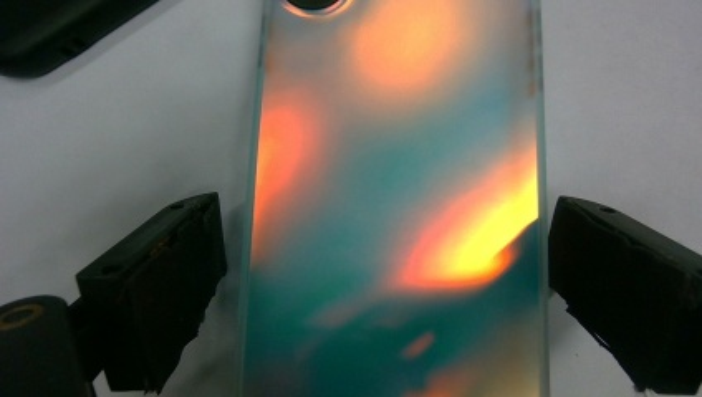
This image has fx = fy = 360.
- Less than 6.9 inches from the camera: is that where pixel 461,224 is?
- Yes.
- Less than 2.2 inches from the camera: is that where pixel 668,215 is?
- No.
- Less than 8 inches from the camera: is that where the shiny case located at 398,191 is?
- Yes.
- Less than 1.6 inches from the camera: is that where pixel 338,255 is?
- No.
- Less than 7 inches from the camera: is that where pixel 177,169 is?
- Yes.
- Less than 2.7 inches from the camera: is that where pixel 22,27 is?
- No.
- Is pixel 356,157 less than 7 inches from the camera?
- Yes.
- Tell me if pixel 625,348 is nearer to the camera than 4 inches.
- Yes.
